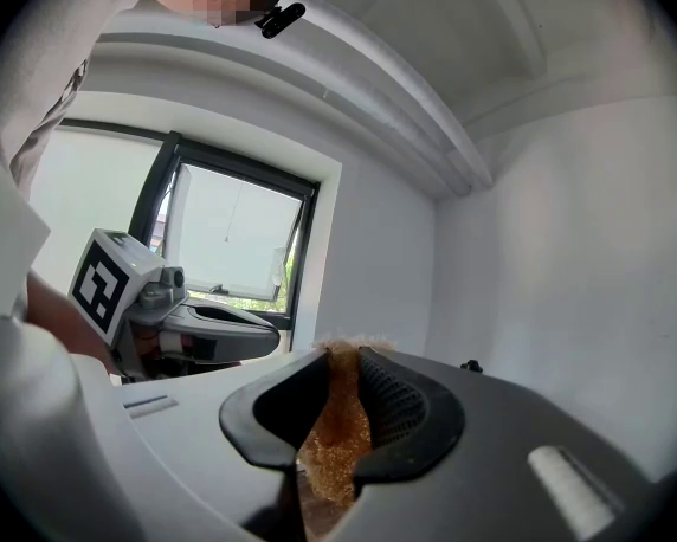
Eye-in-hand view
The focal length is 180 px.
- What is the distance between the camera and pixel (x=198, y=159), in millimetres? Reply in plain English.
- Maybe 776 millimetres.
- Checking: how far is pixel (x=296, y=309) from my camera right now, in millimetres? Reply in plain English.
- I'd say 1020 millimetres.
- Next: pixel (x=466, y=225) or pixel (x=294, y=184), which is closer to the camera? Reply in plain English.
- Pixel (x=294, y=184) is closer.
